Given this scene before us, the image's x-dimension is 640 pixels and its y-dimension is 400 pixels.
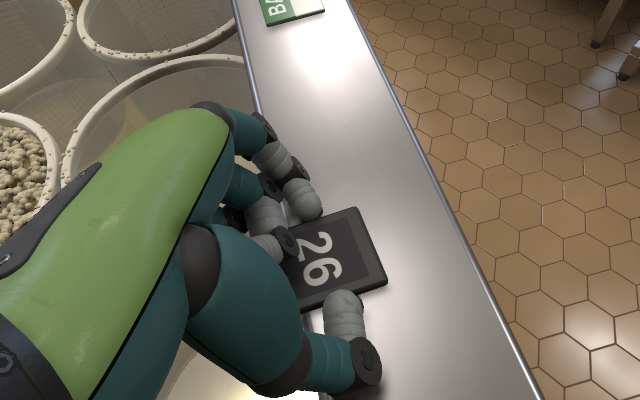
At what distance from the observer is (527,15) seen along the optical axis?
1.600m

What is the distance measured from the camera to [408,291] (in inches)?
6.95

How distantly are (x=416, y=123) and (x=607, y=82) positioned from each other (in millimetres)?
632

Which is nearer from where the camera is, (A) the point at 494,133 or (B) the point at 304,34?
(B) the point at 304,34

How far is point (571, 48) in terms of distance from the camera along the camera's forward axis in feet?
4.868

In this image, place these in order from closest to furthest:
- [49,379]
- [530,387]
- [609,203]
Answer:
1. [49,379]
2. [530,387]
3. [609,203]

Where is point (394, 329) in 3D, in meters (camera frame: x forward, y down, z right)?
(0.169, 0.051, 0.029)

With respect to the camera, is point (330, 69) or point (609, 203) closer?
point (330, 69)

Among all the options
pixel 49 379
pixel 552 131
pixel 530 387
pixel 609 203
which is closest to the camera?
pixel 49 379

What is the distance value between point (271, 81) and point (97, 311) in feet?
0.660

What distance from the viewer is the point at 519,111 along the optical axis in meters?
1.365

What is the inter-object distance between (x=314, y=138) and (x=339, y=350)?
0.392 feet

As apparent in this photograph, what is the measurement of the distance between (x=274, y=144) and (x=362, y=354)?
9.3cm

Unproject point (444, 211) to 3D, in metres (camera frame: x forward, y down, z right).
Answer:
(0.194, 0.005, 0.057)

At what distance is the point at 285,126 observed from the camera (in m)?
0.233

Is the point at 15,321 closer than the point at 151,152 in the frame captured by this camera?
Yes

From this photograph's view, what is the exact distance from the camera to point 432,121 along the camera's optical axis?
138.5cm

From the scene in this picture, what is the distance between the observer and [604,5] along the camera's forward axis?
1.579 metres

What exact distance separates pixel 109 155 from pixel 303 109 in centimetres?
14.0

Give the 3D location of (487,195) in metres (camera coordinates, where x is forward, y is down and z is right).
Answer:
(1.219, -0.013, 0.477)

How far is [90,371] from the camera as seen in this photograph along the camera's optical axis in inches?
2.69

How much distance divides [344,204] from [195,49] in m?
0.335

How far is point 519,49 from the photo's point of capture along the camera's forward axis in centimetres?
151.1
